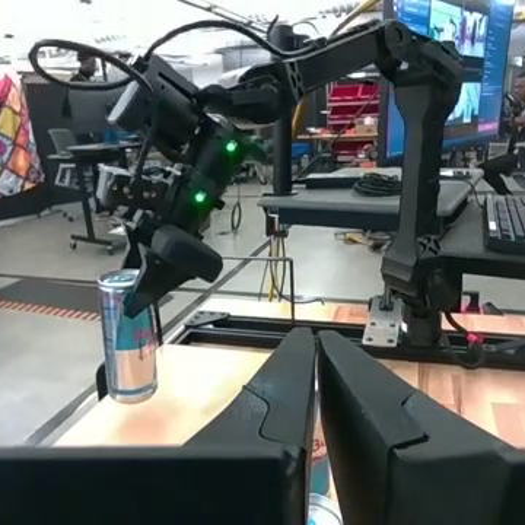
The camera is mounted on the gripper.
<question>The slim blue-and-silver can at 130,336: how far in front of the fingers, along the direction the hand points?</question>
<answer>33.0 cm along the approach axis.</answer>
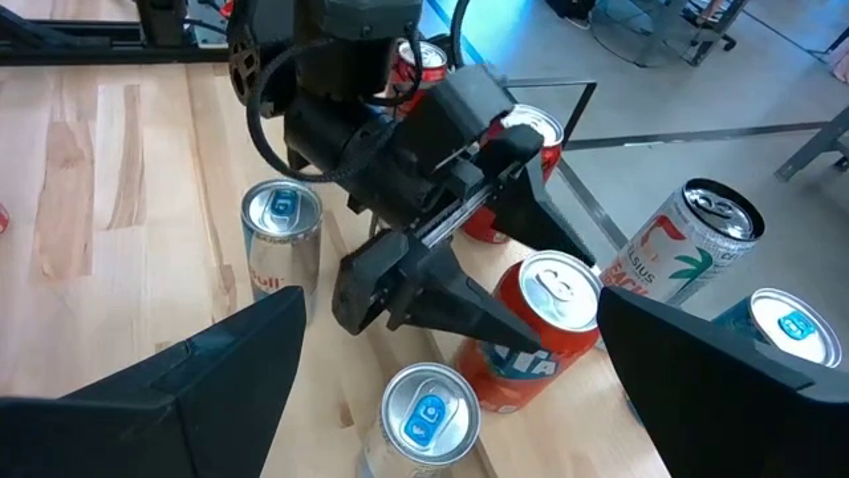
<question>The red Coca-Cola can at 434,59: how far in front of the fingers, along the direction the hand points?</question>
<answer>41.9 cm along the approach axis.</answer>
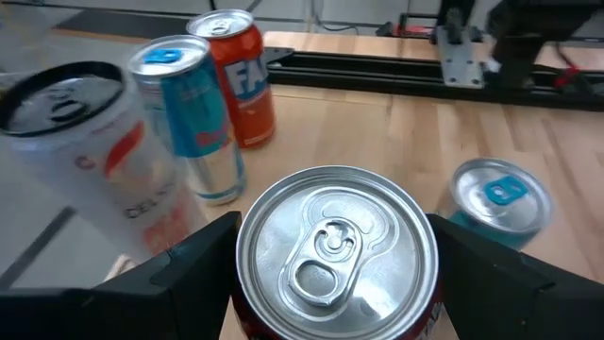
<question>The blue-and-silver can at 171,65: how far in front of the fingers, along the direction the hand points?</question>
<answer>10.3 cm along the approach axis.</answer>
